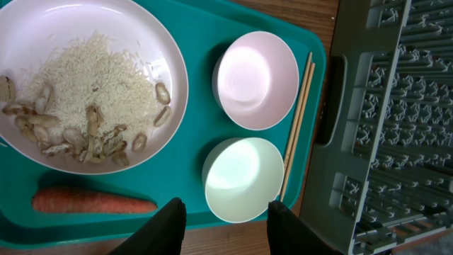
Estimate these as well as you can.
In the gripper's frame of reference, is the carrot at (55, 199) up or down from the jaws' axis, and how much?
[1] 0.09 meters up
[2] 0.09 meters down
[2]
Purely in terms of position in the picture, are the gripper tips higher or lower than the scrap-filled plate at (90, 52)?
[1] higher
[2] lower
[2]
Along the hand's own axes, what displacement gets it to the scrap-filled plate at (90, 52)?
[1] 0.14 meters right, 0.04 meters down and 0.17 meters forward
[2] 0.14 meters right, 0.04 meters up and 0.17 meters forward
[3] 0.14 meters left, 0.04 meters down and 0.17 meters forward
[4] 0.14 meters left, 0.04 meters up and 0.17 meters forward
[4]
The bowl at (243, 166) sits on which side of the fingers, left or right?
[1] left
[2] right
[2]
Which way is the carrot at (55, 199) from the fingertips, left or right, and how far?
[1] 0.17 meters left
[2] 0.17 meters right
[1]
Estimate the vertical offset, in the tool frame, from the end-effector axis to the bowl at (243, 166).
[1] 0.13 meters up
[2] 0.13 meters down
[2]
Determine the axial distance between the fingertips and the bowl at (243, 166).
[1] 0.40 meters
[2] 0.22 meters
[2]
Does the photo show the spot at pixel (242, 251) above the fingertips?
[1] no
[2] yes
[1]
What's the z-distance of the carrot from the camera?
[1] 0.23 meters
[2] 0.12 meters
[1]
